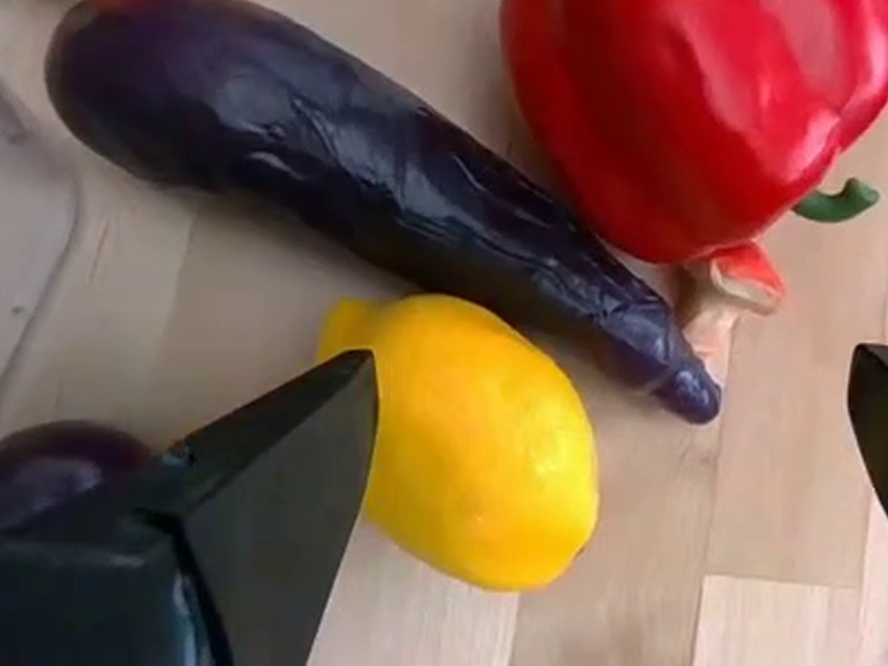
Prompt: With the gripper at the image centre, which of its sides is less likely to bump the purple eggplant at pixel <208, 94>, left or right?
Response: right

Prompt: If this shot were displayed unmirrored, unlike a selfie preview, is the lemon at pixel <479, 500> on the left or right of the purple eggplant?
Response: right

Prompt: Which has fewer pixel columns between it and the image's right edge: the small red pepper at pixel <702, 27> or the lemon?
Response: the small red pepper

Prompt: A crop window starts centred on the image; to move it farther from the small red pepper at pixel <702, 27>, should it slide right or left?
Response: left

